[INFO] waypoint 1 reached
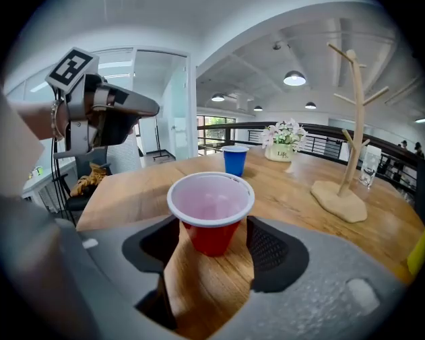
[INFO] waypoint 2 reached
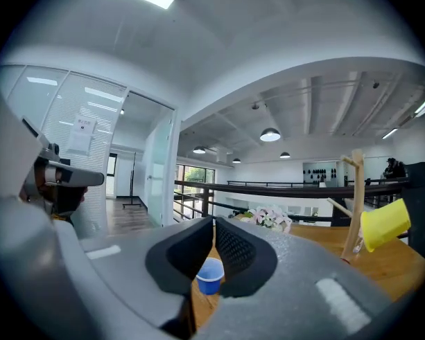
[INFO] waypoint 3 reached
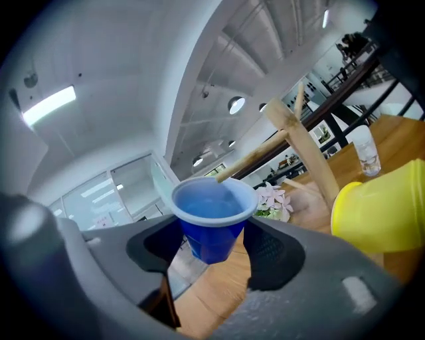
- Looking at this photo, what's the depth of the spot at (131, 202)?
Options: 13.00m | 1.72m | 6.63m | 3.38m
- 3.38m
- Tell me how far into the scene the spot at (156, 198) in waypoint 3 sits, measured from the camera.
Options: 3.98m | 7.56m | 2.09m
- 3.98m
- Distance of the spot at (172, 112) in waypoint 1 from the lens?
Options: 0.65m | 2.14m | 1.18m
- 2.14m
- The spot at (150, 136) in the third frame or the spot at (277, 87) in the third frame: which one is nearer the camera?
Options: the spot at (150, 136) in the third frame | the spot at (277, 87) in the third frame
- the spot at (150, 136) in the third frame
